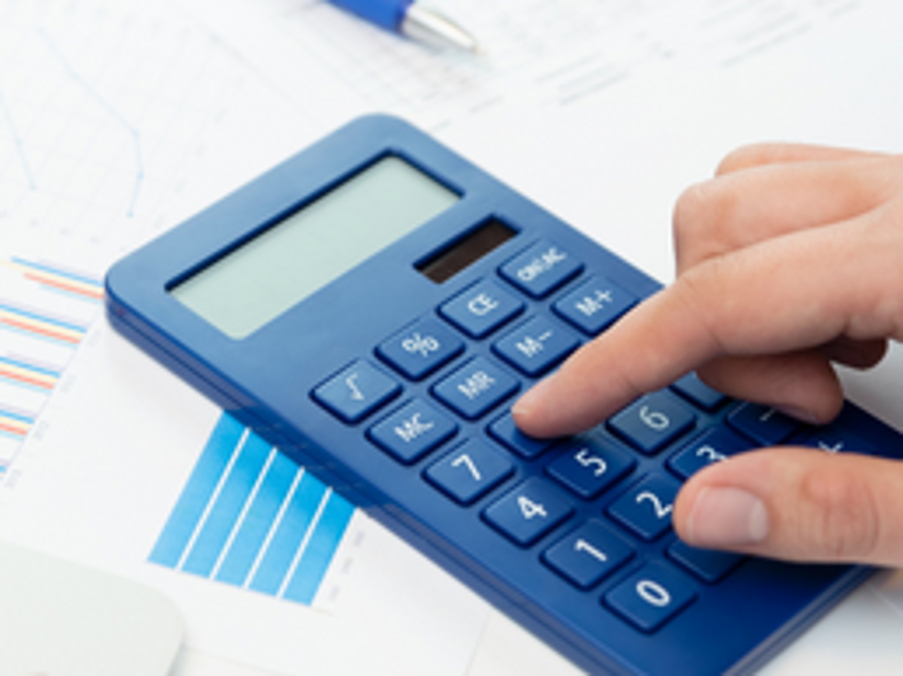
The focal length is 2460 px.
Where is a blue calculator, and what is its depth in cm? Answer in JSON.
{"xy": [432, 376], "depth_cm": 45.5}
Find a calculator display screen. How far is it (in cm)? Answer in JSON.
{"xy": [316, 246], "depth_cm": 48.2}
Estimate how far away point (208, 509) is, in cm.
44.5
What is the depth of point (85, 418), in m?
0.46
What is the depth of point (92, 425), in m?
0.46
